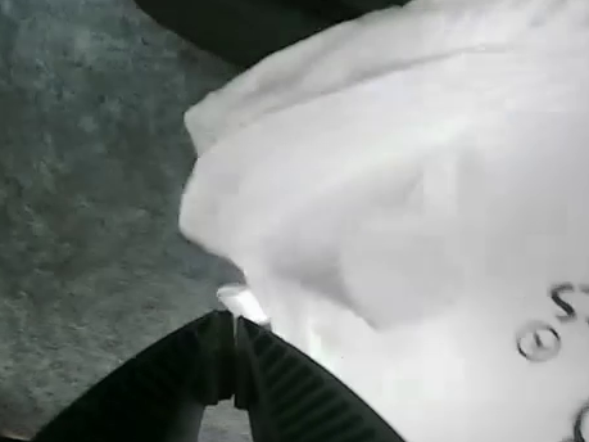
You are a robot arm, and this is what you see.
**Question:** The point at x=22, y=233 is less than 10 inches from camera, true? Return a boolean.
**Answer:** True

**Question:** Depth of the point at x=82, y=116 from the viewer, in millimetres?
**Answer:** Around 154 millimetres

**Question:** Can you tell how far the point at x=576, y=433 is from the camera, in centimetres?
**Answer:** Around 19.9 centimetres

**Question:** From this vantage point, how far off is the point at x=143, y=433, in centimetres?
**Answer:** Around 9.2 centimetres

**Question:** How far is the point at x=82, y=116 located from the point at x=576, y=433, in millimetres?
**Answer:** Around 188 millimetres

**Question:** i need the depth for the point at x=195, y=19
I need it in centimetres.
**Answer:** Around 13.1 centimetres

